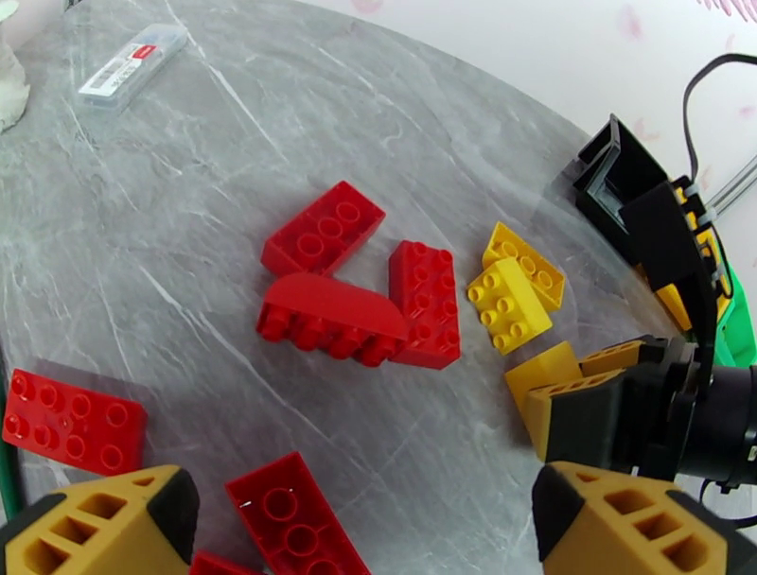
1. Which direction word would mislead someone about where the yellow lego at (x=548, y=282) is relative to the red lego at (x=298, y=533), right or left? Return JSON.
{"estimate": "left"}
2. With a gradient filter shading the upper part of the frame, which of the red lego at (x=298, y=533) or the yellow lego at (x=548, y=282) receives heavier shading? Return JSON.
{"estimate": "the yellow lego"}
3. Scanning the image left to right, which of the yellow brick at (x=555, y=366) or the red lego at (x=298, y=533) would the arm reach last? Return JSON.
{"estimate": "the yellow brick"}
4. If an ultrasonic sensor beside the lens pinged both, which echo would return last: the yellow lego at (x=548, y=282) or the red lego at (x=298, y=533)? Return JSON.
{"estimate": "the yellow lego"}
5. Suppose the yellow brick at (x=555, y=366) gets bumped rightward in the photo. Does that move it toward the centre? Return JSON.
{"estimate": "no"}
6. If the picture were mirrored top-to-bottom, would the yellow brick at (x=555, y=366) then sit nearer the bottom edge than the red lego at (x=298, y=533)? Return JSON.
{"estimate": "yes"}
